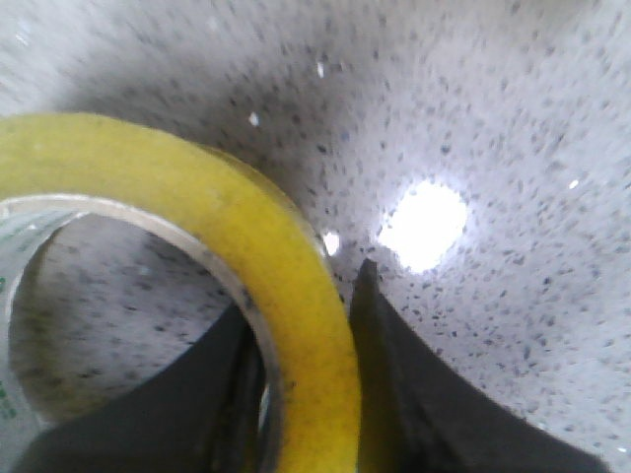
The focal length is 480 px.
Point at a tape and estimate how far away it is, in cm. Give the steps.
Position in the image: (182, 191)
Opposite edges: (48, 115), (359, 415)
Size in pixels = √((359 − 48)² + (415 − 115)²) = 432 px
Real size ≈ 8.2 cm
Distance from the camera = focal length × real size ÷ size in pixels = 480 × 8.2 ÷ 432 = 9.1 cm
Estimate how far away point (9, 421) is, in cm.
14.2
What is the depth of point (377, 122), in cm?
14.2
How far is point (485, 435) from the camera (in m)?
0.065
